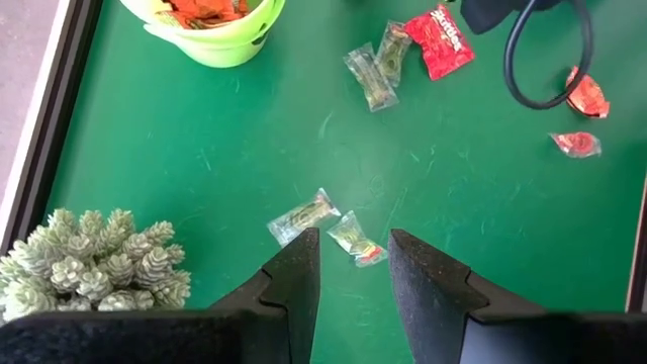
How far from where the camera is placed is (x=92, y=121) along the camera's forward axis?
0.354 metres

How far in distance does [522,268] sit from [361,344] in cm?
22.6

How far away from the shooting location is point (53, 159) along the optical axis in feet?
1.124

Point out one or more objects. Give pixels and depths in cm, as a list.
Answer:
- spiky pale-green plant [96, 267]: 24.5 cm

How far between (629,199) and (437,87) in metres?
0.307

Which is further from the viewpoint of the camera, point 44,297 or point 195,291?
point 195,291

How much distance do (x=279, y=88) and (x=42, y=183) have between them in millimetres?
269

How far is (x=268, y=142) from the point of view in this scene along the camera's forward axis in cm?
37.9

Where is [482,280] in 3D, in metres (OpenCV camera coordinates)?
(0.034, 0.021, 0.070)

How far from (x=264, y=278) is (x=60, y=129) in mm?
391

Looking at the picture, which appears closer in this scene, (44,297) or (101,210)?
(44,297)

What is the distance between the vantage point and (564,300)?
1.384 feet

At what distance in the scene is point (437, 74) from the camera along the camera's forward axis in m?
0.405

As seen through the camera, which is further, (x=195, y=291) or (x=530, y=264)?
(x=530, y=264)

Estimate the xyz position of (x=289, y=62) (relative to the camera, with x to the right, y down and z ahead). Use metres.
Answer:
(-0.043, -0.145, 0.385)

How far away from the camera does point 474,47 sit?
41.5 cm

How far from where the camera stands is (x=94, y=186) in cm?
35.3

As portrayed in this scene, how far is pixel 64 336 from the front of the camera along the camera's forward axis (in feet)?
0.116
